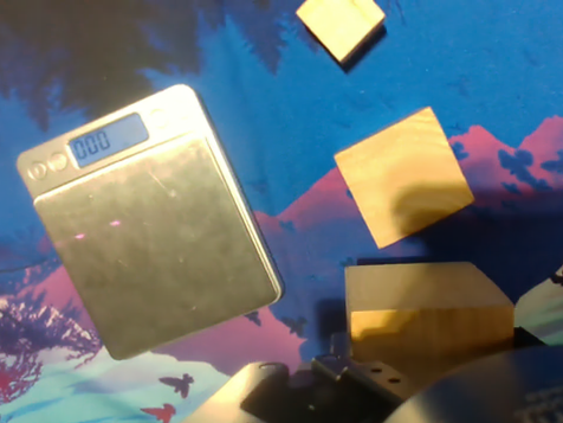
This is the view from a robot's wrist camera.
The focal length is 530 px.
### Which would be more likely to stick out past the edges of a small coaster if placed on it, the block seen at x=399, y=170 or the scale seen at x=138, y=203?
the scale

### To bring the block seen at x=399, y=170 to the middle of the view, should the viewport pan right or left?
right

